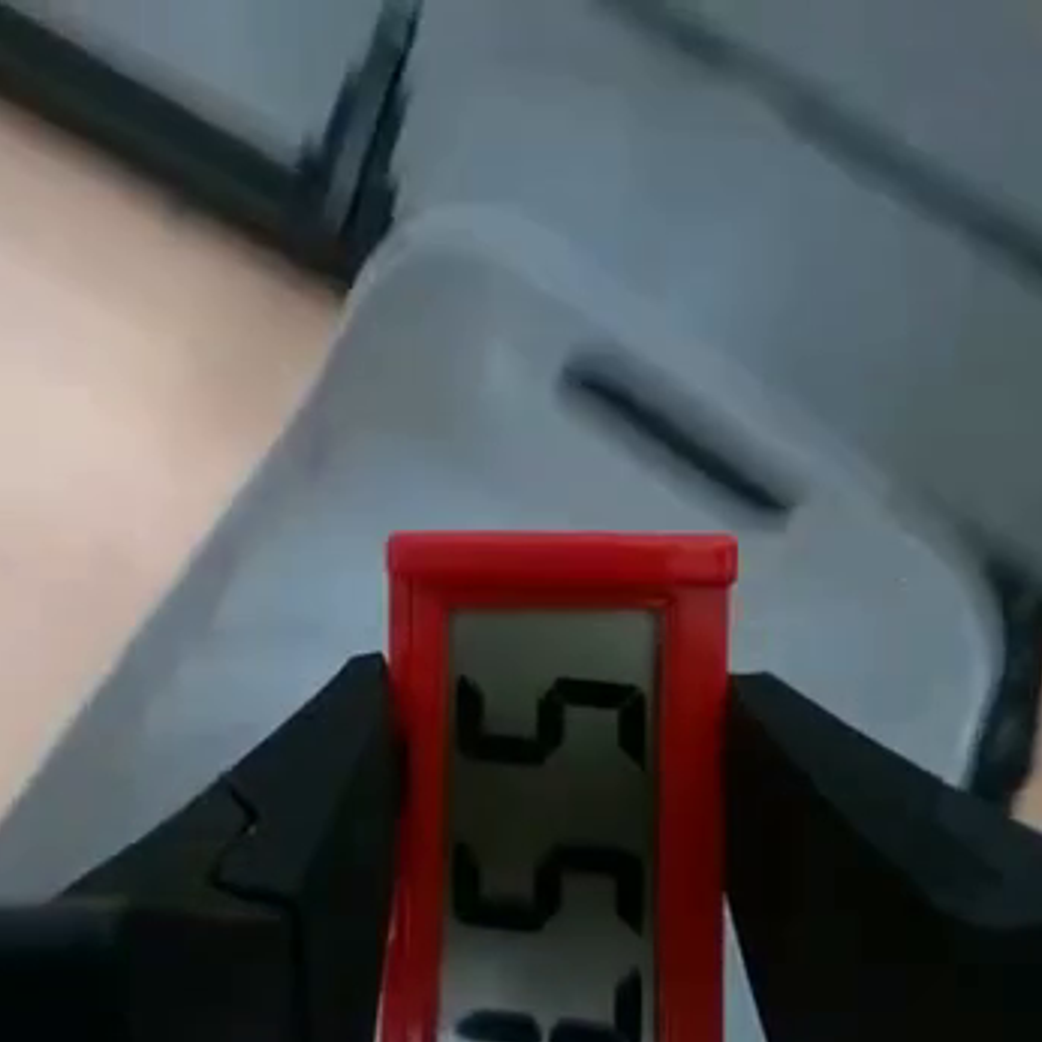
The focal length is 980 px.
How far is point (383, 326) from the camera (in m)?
0.186
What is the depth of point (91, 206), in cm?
24.3
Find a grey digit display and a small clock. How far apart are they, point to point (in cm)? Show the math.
Grey digit display: at (549, 751), depth ≈ 9.4 cm
Small clock: at (555, 627), depth ≈ 9.6 cm
Gap across the image ≈ 1.2 cm
Depth gap = 9.6 − 9.4 = 0.2 cm
Straight-line distance = √(gap across the image² + depth gap²) = √(1.2² + 0.2²) = 1.2 cm
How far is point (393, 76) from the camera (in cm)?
23.7
